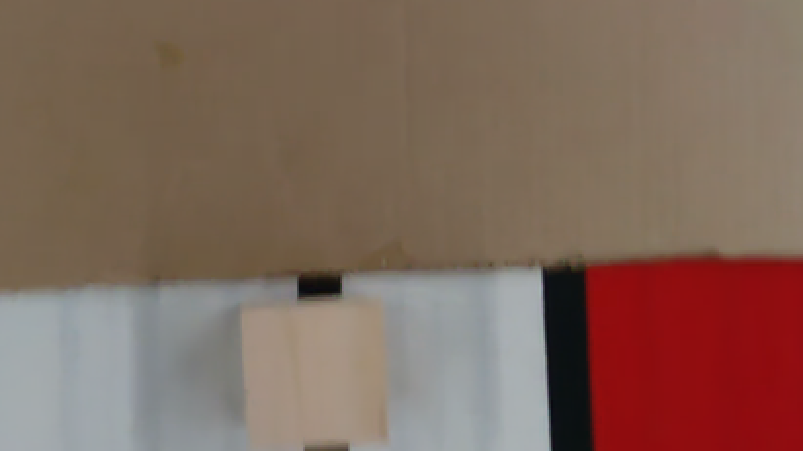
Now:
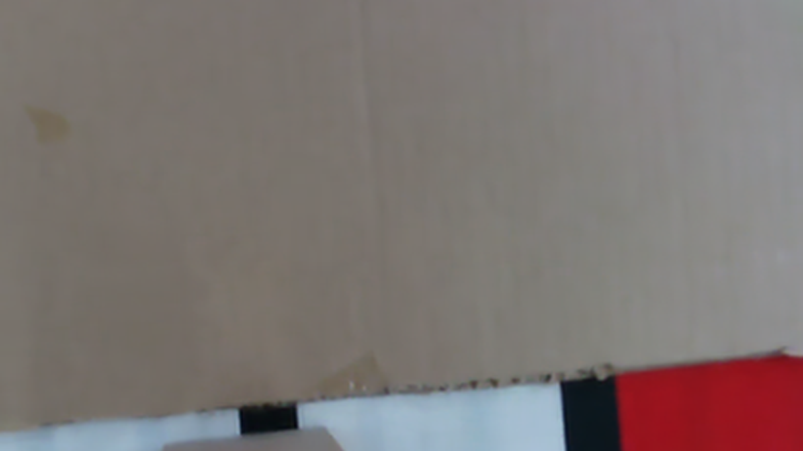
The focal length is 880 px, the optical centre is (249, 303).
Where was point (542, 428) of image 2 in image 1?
[527, 302]
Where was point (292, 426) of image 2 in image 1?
[336, 292]
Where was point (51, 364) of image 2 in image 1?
[160, 236]
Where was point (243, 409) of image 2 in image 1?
[301, 275]
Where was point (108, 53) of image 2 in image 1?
[212, 5]
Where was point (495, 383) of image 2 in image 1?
[492, 265]
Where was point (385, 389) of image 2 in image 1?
[409, 266]
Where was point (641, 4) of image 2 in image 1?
out of view
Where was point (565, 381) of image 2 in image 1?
[546, 267]
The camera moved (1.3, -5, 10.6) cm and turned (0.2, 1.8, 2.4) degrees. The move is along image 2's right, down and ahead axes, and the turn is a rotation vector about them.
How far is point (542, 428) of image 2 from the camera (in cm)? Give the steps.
In image 1: (527, 302)
Lens distortion: small
With the camera's turn undone = (527, 302) rotated by (-0.2, -1.8, -2.4) degrees = (497, 294)
Parallax in y = 294 - 428 = -134 px
Pixels from centre = 294 - 303 = -9 px
Depth = (focal length × move down - pixels from centre × move ahead) / parallax = (880 × (-5) - (-9) × 10.6) / (-134) = (-4400 - (-95.4)) / (-134) = -4304.6 / (-134) = 32.1 cm
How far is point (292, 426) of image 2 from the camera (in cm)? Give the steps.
In image 1: (336, 292)
Lens distortion: small
With the camera's turn undone = (336, 292) rotated by (-0.2, -1.8, -2.4) degrees = (308, 292)
Parallax in y = 292 - 426 = -134 px
Pixels from centre = 292 - 303 = -11 px
Depth = (focal length × move down - pixels from centre × move ahead) / parallax = (880 × (-5) - (-11) × 10.6) / (-134) = (-4400 - (-116.6)) / (-134) = -4283.4 / (-134) = 32.0 cm
